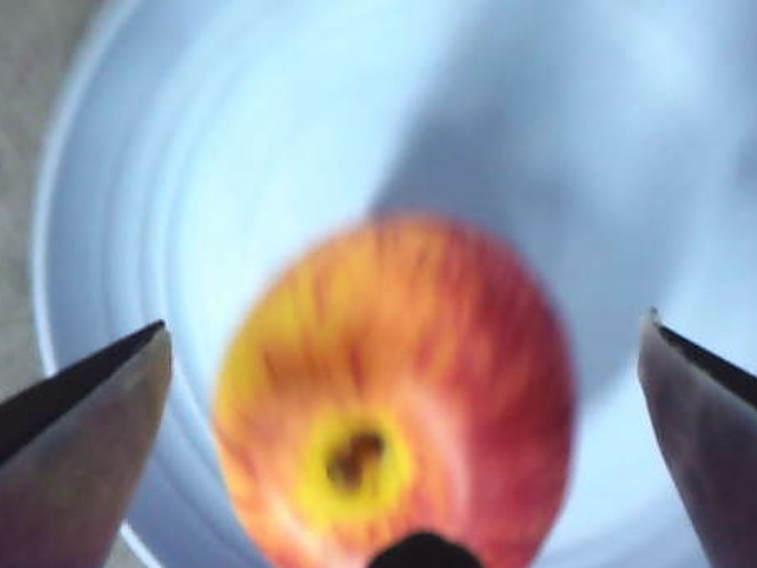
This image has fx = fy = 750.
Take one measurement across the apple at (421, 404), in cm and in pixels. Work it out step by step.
Actual size ~ 6.9 cm
Edges: (213, 411), (573, 399)
Size in the image = sqrt((573 - 213)**2 + (411 - 399)**2) = 360 px
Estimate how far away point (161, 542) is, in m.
0.192
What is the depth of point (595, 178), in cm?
17.9
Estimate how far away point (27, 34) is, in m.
0.207
